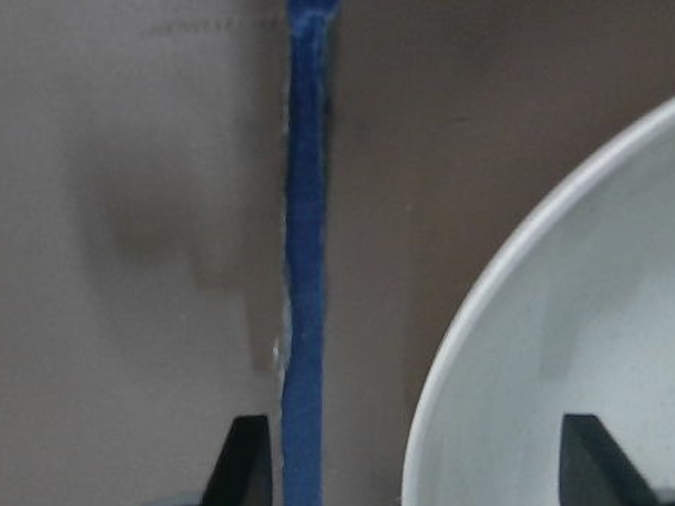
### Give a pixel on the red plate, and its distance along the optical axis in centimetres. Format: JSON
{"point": null, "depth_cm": null}

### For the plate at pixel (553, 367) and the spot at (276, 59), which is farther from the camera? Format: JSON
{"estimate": "plate at pixel (553, 367)"}

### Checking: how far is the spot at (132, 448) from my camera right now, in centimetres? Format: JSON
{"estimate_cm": 17.7}

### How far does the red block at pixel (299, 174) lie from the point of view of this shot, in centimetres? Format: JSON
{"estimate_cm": null}

